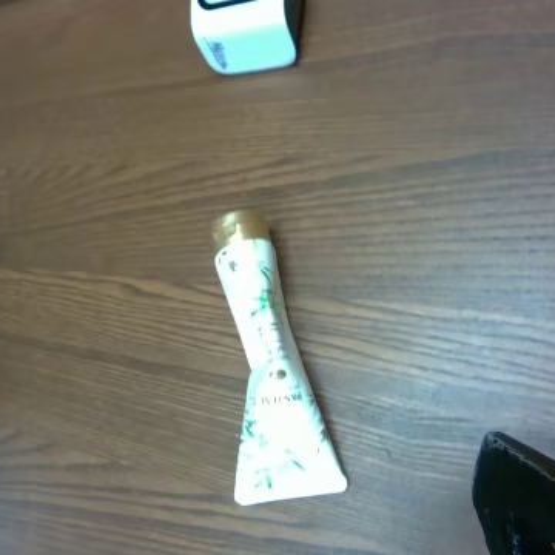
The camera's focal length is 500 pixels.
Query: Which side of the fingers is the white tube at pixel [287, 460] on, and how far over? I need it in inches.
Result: right 1.5
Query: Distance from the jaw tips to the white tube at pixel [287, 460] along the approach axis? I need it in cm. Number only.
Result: 18.8
